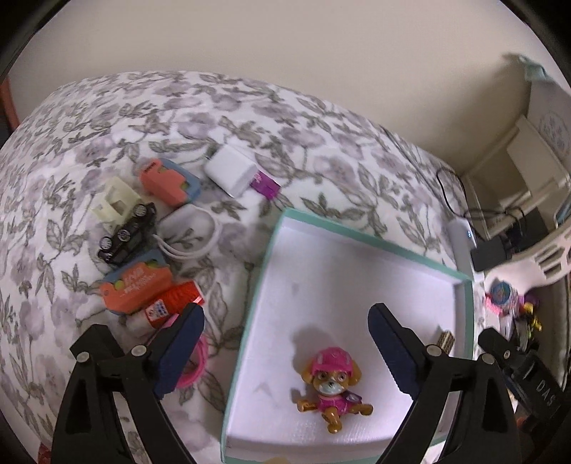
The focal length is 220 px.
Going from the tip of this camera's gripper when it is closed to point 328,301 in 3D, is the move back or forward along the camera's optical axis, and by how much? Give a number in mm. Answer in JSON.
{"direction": "forward", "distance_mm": 71}

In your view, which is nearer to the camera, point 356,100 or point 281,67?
point 281,67

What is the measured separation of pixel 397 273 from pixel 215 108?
0.35 meters

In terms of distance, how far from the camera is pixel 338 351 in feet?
0.51

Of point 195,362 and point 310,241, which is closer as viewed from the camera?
point 195,362

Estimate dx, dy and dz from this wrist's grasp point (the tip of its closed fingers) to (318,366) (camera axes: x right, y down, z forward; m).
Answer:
(0.026, 0.057, 0.017)

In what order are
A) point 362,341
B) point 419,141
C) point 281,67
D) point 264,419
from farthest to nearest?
point 419,141 > point 281,67 > point 362,341 > point 264,419

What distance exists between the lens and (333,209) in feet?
0.83

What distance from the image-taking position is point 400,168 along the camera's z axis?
13.00 inches

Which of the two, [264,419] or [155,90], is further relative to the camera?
[155,90]

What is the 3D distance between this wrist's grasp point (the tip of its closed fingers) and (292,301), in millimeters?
66

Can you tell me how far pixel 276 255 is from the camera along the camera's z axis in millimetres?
208

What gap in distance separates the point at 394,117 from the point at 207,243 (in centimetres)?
46.0

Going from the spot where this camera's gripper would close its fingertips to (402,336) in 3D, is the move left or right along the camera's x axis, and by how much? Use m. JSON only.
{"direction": "right", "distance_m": 0.050}

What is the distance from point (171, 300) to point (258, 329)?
0.08 m

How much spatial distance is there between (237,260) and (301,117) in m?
0.26

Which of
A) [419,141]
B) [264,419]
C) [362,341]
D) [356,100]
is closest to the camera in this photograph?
[264,419]

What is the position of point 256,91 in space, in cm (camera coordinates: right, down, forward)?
(-5.2, -28.4, 33.0)

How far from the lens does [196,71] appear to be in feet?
1.09

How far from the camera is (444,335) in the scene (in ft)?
0.67

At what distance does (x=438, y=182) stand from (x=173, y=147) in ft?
1.57

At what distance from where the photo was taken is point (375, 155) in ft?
1.06

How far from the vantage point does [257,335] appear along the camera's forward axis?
0.17 meters

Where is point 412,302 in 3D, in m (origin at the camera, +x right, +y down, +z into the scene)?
(0.153, 0.068, 0.224)

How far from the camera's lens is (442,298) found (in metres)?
0.24

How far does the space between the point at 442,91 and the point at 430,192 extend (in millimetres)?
252

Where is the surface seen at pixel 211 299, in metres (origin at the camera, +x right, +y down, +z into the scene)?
(-0.064, 0.047, 0.181)
